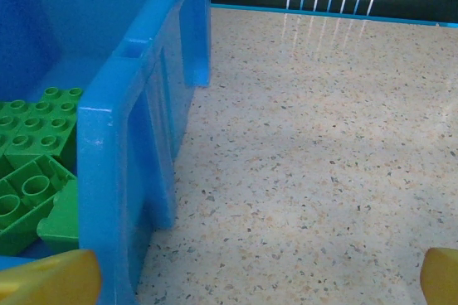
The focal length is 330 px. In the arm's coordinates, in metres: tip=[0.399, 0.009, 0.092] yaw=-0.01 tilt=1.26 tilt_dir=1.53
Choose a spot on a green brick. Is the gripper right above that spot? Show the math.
Green brick: pixel (22, 196)
Spot straight below the gripper: below the image
Gap right in the image ≈ -0.126 m
Gap up in the image ≈ 0.065 m
Image right, in the arm's axes = (cos(yaw), sin(yaw)) = (cos(-0.01), sin(-0.01)) = (1.000, -0.010)
Image up, in the arm's axes = (-sin(yaw), cos(yaw)) = (0.010, 1.000)
Move = gap right × image right + gap up × image up = -0.126 × (1.000, -0.010) + 0.065 × (0.010, 1.000) = (-0.125, 0.066) m
New position = tip + move = (0.399, 0.009) + (-0.125, 0.066) = (0.274, 0.075) m
Length of the move = √((-0.125)² + 0.066²) = 0.141 m
Lined up (within 0.02 m)? 0.141 ≥ 0.02, so no
